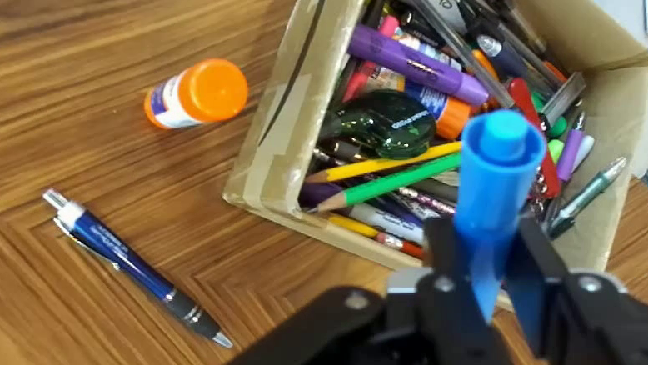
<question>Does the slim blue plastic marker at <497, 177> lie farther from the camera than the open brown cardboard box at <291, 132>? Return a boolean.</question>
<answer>false</answer>
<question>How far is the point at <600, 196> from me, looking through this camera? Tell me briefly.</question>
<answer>Relative to the camera, the point at <600, 196> sits at a depth of 42.1 cm.</answer>
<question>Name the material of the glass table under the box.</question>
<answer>It isn't glass; it looks like wood.</answer>
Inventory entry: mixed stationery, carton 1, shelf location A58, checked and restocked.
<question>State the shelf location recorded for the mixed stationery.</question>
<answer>A58</answer>
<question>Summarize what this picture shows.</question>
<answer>A dark gripper holds a blue marker over a cardboard box full of pens, pencils and other stationery, with a pen and a glue stick lying on the wood-grain surface beside it.</answer>
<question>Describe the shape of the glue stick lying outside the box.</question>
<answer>Short cylinder</answer>
